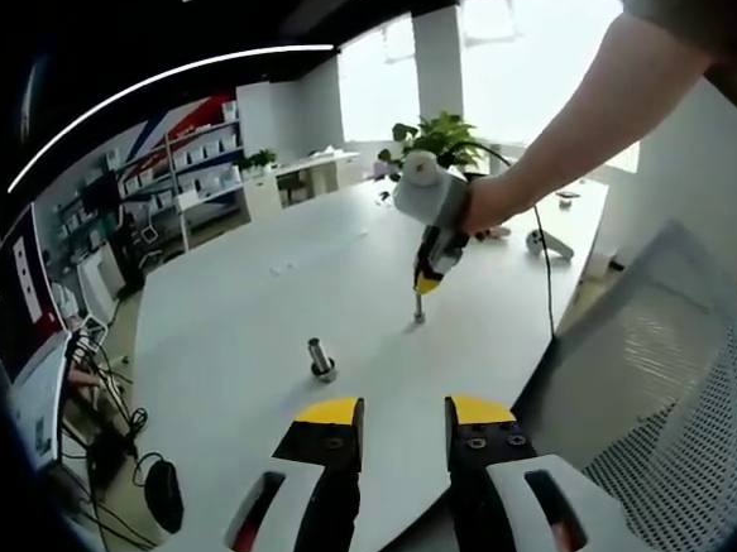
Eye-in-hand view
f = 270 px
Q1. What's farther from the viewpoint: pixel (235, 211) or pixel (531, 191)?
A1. Pixel (235, 211).

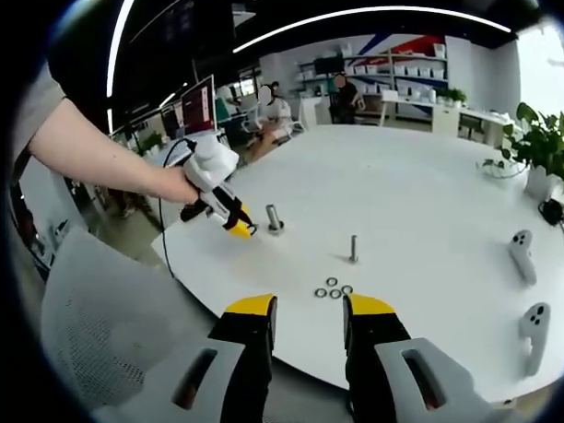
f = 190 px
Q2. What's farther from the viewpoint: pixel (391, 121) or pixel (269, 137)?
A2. Pixel (391, 121).

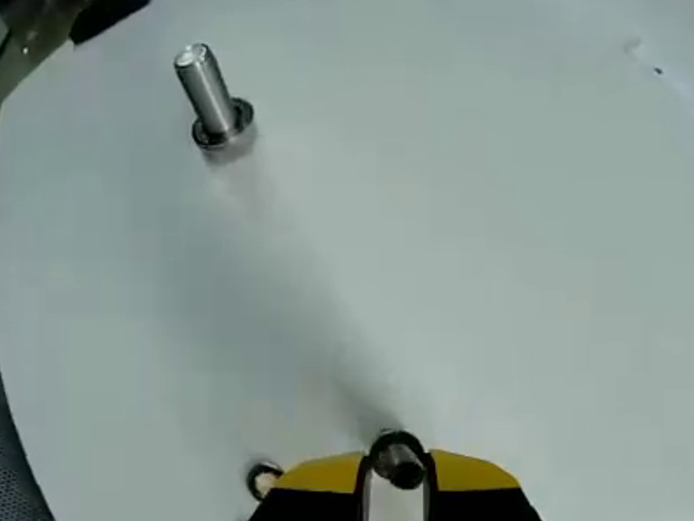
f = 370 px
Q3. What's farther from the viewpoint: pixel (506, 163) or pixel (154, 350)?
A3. Pixel (506, 163).

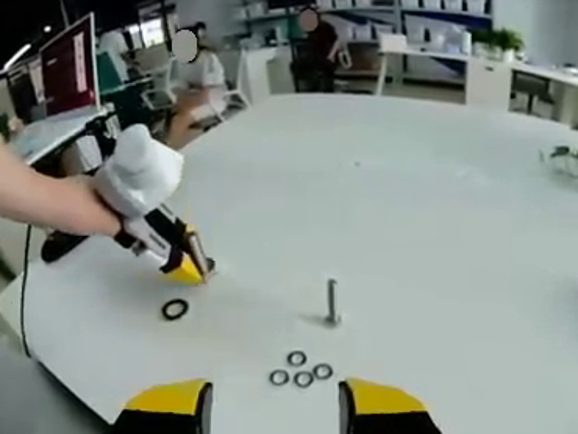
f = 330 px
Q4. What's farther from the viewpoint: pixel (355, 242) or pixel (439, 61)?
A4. Pixel (439, 61).

